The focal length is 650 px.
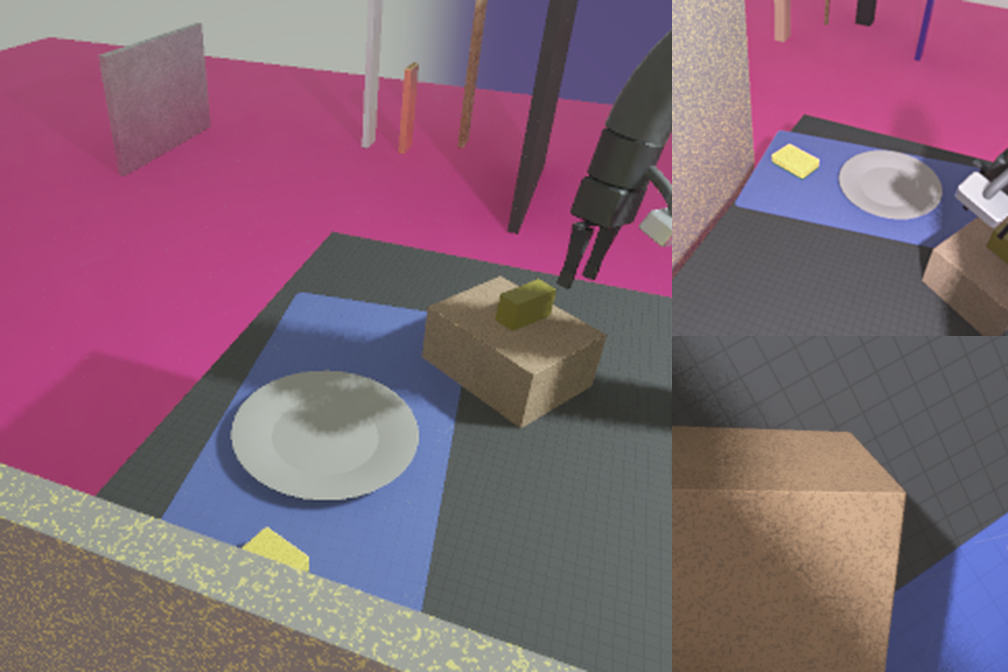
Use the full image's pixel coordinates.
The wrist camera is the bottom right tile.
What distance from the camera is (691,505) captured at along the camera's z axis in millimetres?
219

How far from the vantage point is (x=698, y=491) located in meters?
0.218

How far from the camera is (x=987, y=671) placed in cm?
39.1

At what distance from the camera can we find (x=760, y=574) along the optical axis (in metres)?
0.233

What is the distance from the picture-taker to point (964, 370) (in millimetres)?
325

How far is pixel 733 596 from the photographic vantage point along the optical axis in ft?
0.767
